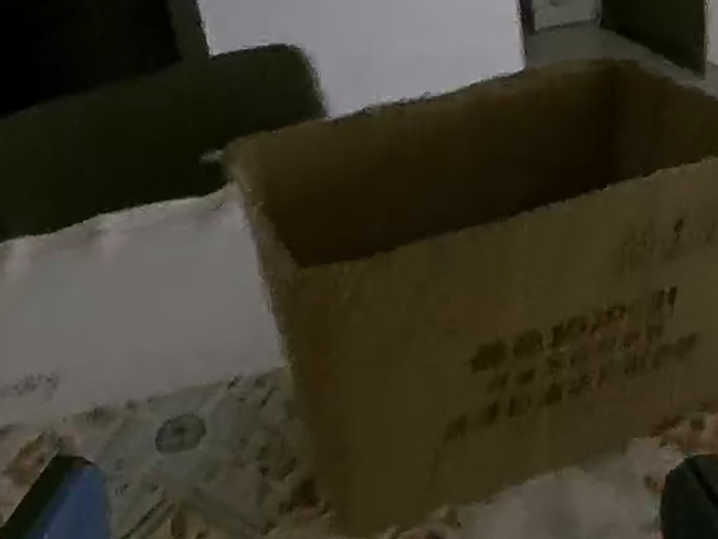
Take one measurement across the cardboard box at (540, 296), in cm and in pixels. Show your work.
Physical size ~ 20.4 cm
Endpoints: (481, 84), (585, 456)
Size in the image = sqrt((585 - 481)**2 + (456 - 84)**2) = 386 px
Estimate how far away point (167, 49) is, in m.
1.49
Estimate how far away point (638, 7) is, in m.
3.16
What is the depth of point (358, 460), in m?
0.33
